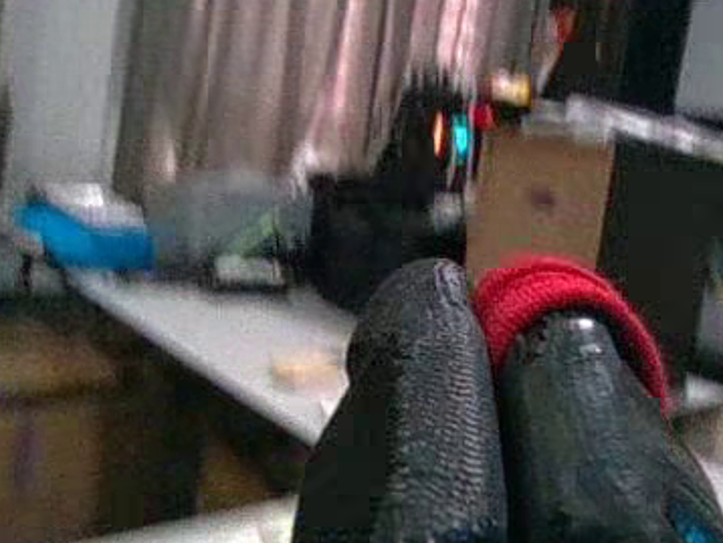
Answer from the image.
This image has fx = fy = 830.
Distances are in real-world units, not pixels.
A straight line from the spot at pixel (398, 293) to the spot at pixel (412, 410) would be 2 cm long.
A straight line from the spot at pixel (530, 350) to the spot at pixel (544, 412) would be 1 cm long.
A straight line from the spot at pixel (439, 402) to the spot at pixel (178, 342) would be 104 cm long.
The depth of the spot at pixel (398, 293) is 8 cm.
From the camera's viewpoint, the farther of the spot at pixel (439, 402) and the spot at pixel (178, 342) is the spot at pixel (178, 342).
